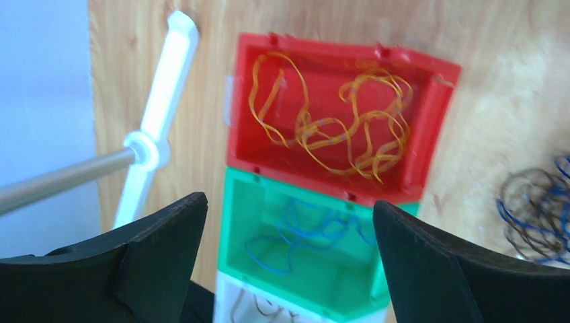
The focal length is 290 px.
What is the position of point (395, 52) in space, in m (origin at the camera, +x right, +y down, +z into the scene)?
(0.074, -0.078, 0.202)

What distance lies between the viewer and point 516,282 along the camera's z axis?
0.175 feet

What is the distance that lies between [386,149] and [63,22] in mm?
446

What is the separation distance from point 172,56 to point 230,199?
0.19 meters

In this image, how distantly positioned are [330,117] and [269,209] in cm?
13.8

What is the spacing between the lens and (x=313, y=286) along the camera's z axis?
29.7cm

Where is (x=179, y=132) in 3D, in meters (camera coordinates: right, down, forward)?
(-0.150, -0.044, 0.394)

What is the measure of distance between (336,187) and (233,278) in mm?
159

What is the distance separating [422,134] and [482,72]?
0.265 feet

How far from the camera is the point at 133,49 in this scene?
0.39 meters

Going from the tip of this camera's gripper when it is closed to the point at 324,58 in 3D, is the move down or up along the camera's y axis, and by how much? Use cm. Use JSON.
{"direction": "up", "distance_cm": 10.9}

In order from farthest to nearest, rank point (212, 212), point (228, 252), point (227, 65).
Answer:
1. point (212, 212)
2. point (227, 65)
3. point (228, 252)

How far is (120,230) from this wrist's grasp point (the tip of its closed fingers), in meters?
0.08

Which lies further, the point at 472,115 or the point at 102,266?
the point at 472,115

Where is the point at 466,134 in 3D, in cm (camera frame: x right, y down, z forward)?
(16.2, -2.8, 26.5)

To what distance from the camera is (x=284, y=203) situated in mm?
354

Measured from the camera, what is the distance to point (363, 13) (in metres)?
0.27

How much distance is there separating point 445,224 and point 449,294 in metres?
0.24

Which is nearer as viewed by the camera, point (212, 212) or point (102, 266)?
point (102, 266)

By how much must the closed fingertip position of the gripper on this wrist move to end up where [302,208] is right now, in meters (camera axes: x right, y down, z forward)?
(0.015, 0.034, 0.197)

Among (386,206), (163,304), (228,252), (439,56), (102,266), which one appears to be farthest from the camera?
(228,252)

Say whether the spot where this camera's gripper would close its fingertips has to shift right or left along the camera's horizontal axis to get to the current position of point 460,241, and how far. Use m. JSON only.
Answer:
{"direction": "right", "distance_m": 0.055}

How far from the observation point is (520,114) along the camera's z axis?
246 mm

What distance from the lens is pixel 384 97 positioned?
0.28 m

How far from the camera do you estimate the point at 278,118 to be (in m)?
0.33

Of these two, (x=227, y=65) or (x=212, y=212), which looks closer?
(x=227, y=65)

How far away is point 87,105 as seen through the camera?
1.447ft
